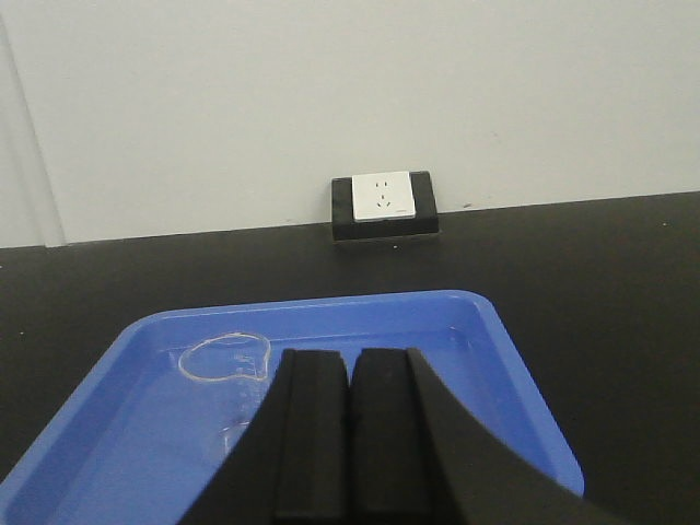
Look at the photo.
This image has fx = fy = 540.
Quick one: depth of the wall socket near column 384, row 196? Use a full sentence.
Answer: Judging by eye, the wall socket near column 384, row 196 is 77.0cm from the camera.
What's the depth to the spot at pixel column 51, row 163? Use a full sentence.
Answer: Seen from the camera, the spot at pixel column 51, row 163 lies at a depth of 81.0cm.
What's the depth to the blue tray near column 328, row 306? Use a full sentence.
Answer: From the lens, the blue tray near column 328, row 306 is about 50.1cm away.
